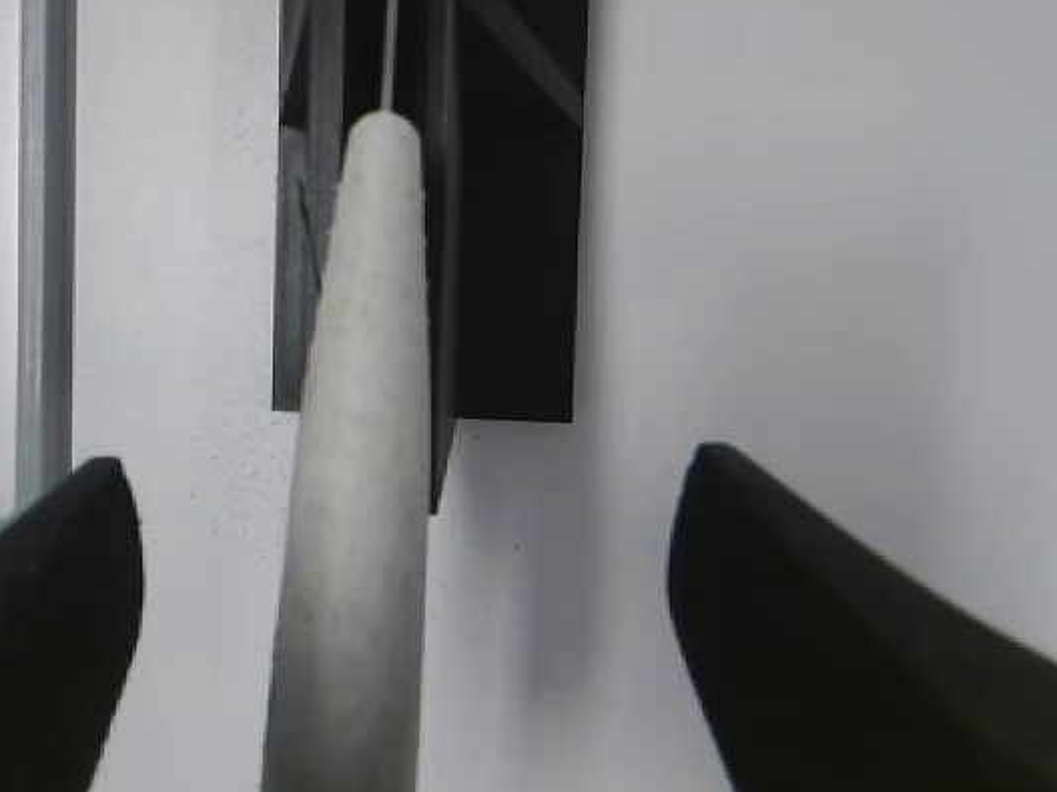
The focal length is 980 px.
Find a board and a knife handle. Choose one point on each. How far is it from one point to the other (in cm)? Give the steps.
Board: pixel (47, 283), depth ≈ 25.9 cm
Knife handle: pixel (360, 482), depth ≈ 11.9 cm
Difference across the image ≈ 9.5 cm
Depth difference = 25.9 − 11.9 = 14.0 cm
Total distance = √(difference across the image² + depth difference²) = √(9.5² + 14.0²) = 16.9 cm
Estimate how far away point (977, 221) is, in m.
0.248
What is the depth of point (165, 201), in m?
0.261
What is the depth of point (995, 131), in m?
0.247
